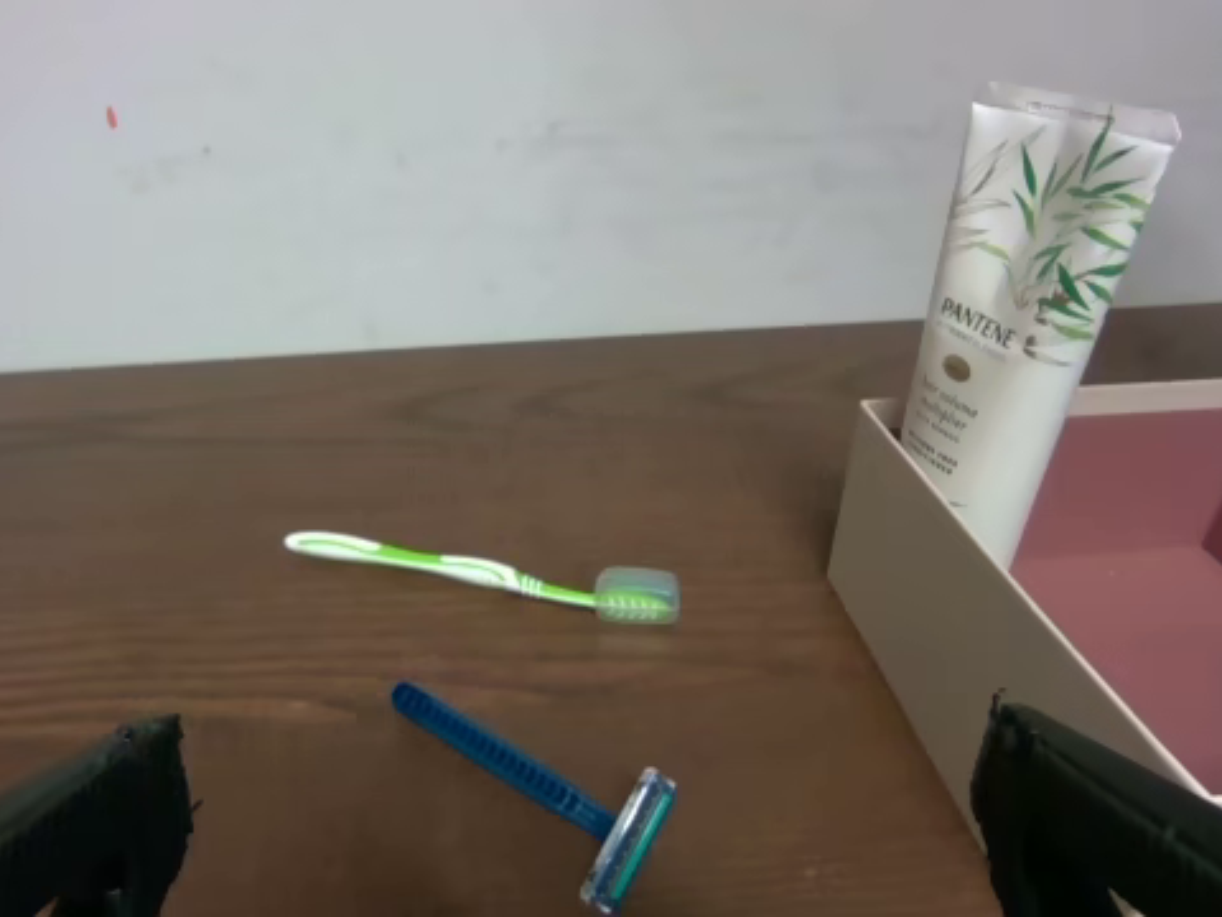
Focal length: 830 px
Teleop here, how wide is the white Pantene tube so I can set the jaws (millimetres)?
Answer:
55 mm
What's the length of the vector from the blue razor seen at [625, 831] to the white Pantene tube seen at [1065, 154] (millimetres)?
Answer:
252 mm
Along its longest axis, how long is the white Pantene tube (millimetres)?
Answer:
130 mm
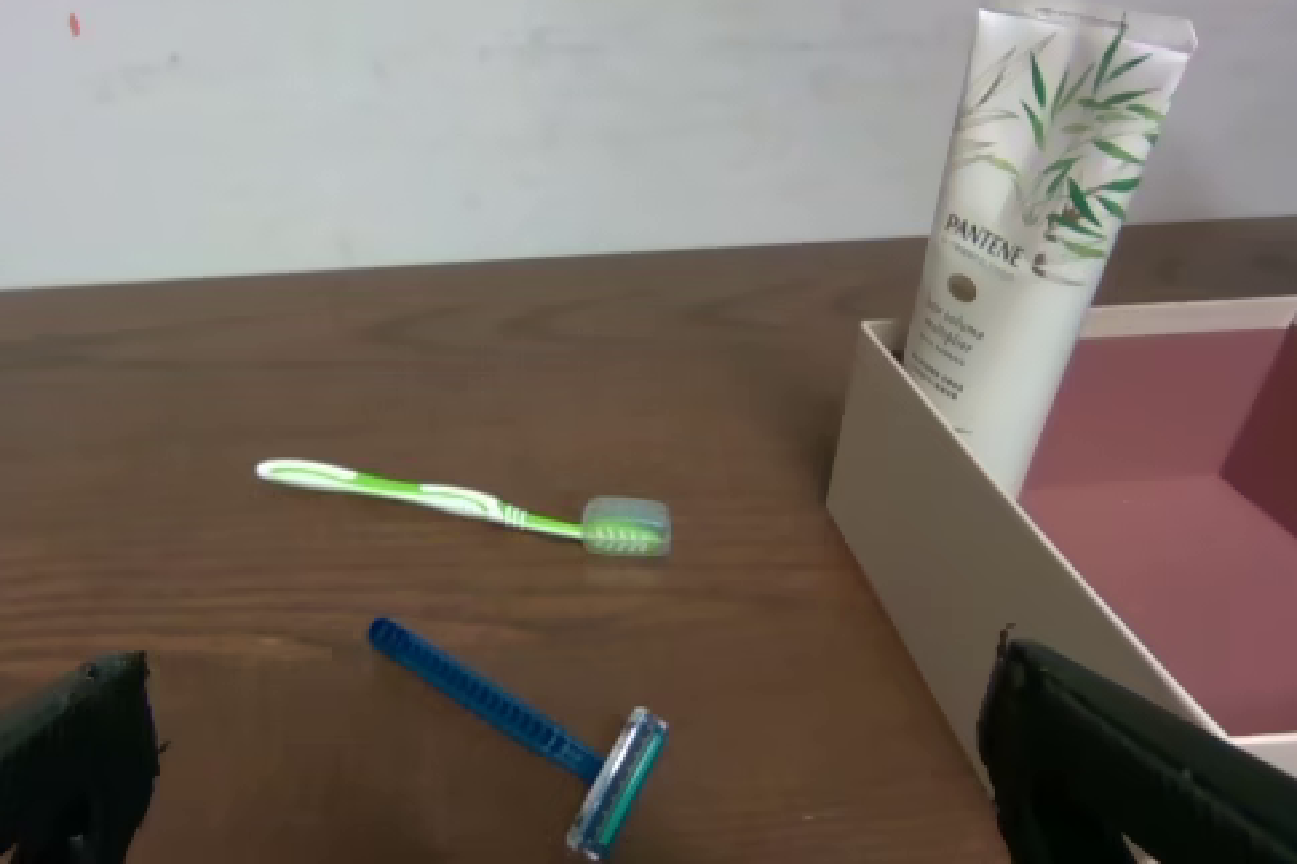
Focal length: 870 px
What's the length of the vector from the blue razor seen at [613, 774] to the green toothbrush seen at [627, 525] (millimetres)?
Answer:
114 mm
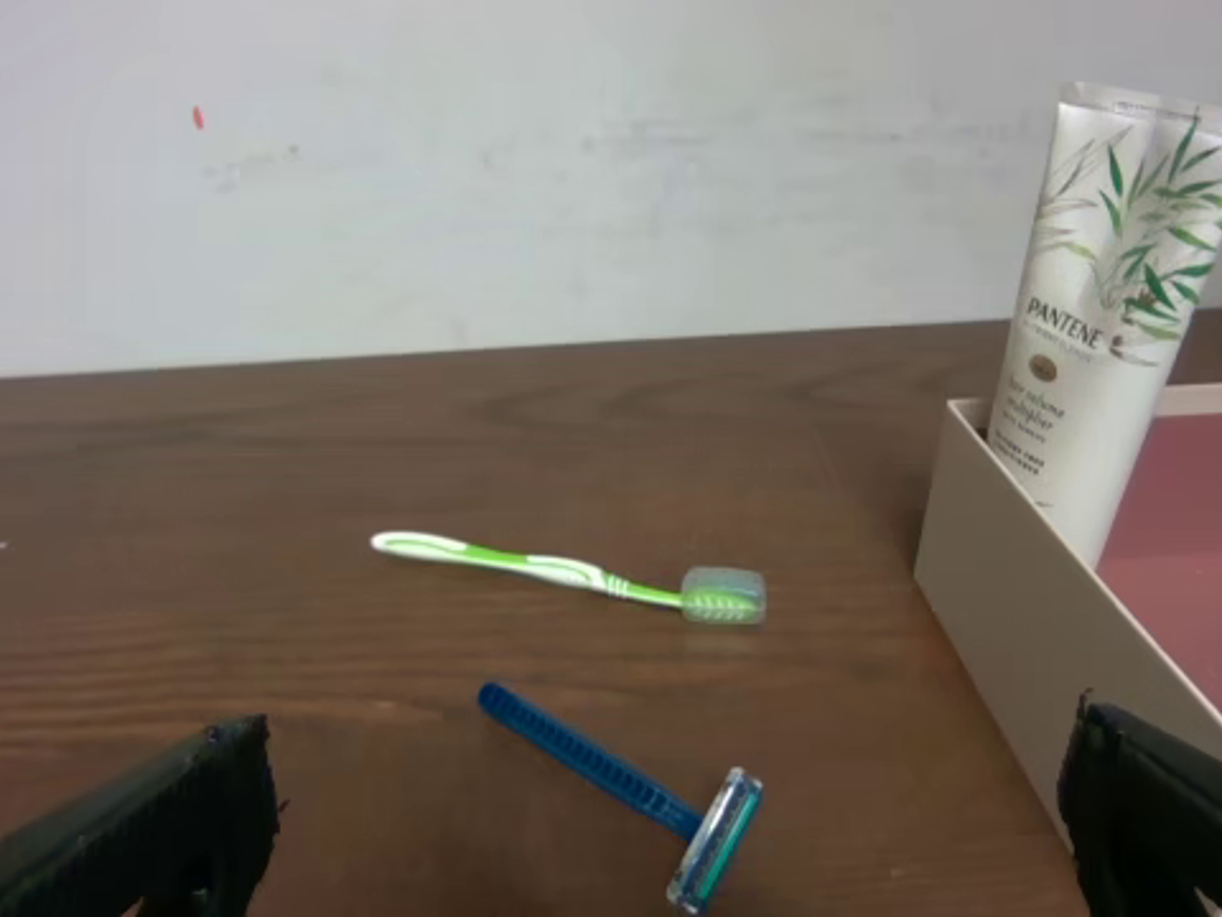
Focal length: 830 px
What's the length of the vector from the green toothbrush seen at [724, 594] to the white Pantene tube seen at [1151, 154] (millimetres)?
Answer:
221 mm
